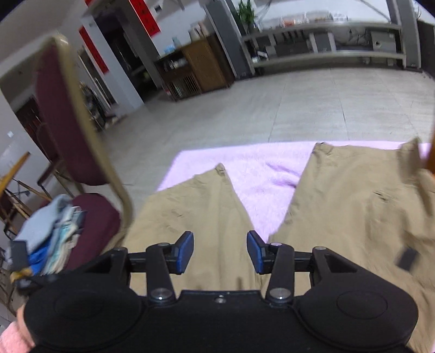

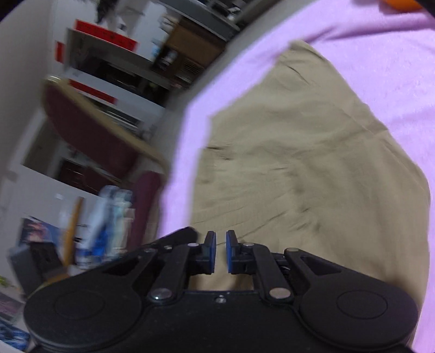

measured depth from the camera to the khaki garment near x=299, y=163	17 cm
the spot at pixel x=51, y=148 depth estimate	334 cm
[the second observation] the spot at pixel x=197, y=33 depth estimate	169 cm
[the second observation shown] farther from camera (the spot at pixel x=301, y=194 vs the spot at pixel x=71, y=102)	the spot at pixel x=71, y=102
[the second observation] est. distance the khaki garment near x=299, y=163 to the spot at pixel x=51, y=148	513 cm
